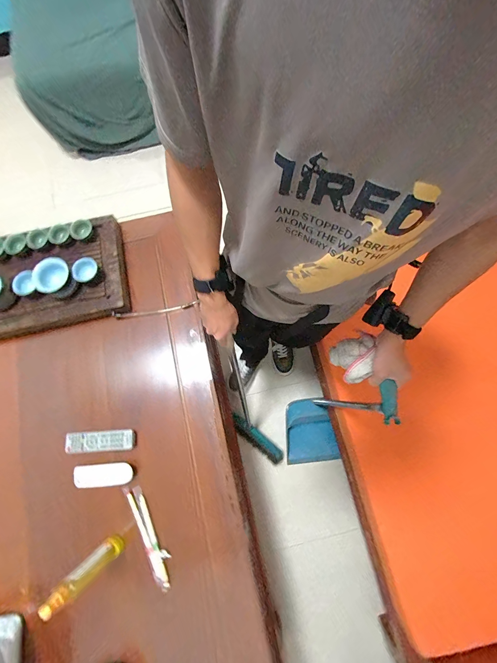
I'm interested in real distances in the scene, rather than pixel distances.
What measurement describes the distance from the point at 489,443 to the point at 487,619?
56.4 centimetres

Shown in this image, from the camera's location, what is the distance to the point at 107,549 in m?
0.596

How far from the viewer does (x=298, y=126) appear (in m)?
0.190

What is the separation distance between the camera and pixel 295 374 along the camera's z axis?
1235mm

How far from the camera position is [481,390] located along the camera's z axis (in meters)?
1.149

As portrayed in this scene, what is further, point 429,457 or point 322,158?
point 429,457

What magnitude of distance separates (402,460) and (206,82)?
1319mm

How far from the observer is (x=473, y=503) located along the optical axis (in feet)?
3.152

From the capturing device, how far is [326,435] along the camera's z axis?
112.1cm

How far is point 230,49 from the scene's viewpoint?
6.91 inches

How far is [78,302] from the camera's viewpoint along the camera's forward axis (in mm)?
759

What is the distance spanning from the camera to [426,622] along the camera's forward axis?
0.702m

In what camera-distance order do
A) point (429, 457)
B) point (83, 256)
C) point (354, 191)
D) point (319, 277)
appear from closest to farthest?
point (354, 191) < point (319, 277) < point (83, 256) < point (429, 457)

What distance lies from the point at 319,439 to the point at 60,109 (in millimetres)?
1851

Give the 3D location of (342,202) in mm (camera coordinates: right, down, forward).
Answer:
(80, -110, 238)

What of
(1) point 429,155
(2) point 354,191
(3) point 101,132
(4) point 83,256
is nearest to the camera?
(1) point 429,155

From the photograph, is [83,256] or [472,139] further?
[83,256]

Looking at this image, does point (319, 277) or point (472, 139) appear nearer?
point (472, 139)

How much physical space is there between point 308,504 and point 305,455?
9.82 inches

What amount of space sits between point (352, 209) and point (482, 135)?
0.089m

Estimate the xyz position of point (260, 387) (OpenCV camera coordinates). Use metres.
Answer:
(0.051, 0.241, 1.206)

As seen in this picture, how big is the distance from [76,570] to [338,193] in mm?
751

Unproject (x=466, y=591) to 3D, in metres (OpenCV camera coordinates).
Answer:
(0.605, 0.721, 0.771)
